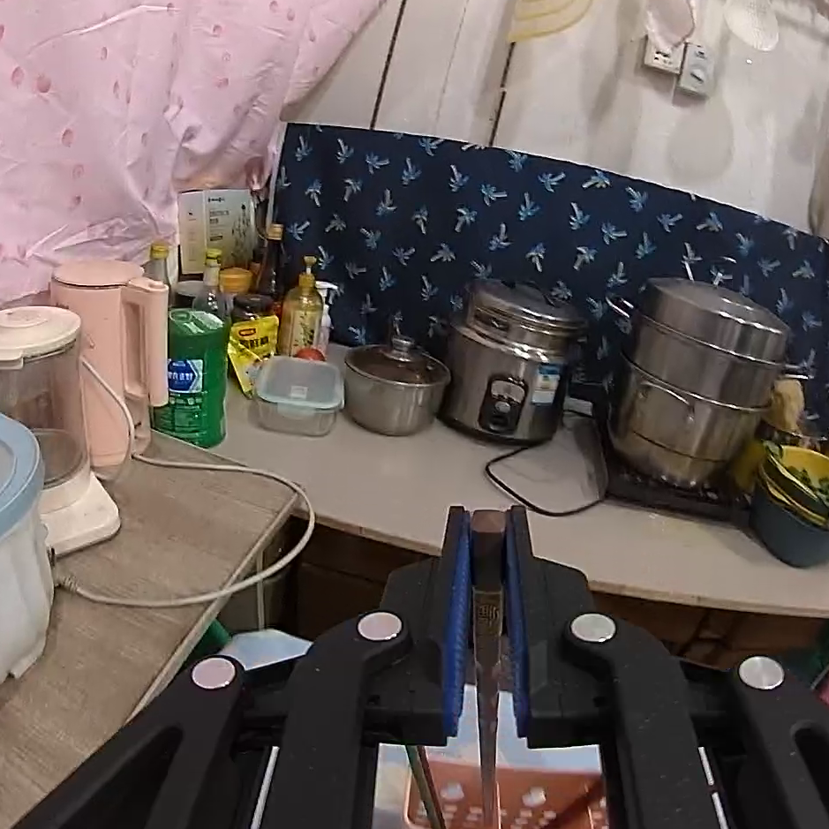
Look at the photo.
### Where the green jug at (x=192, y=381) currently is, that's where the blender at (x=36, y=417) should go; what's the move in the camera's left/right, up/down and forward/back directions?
5.2 cm to the right, then 3.5 cm up, then 26.2 cm forward.

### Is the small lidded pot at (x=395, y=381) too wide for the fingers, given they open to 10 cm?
Yep.

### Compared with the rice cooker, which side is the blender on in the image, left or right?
Left.

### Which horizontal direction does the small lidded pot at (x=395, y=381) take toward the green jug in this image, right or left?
Left.

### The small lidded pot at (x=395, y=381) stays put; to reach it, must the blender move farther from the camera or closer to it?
Farther.

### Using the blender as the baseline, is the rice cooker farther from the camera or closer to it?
Farther.

